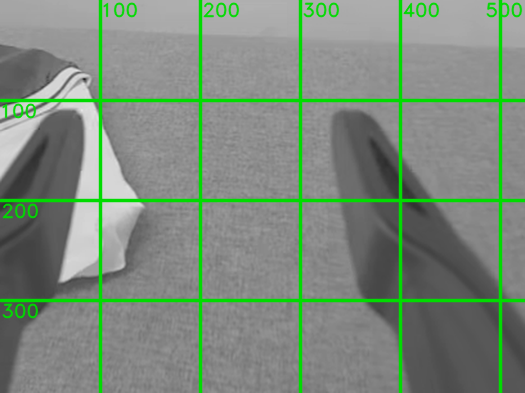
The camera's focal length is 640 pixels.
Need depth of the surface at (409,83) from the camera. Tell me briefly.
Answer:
Its depth is about 37.5 cm.
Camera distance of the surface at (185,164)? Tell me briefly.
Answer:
Its depth is about 30.0 cm.
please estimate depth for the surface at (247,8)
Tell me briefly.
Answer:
About 60.6 cm.
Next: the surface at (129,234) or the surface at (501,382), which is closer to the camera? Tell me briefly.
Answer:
the surface at (501,382)
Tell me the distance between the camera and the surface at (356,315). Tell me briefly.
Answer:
That's 24.2 cm.
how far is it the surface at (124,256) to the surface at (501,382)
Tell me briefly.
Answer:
It comes to 19.7 cm.
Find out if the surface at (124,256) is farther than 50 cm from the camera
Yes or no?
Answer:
No.
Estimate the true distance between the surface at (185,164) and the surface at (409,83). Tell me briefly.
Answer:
Straight line: 15.4 cm.
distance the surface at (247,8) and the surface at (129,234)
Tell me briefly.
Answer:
Somewhere around 40.5 cm.
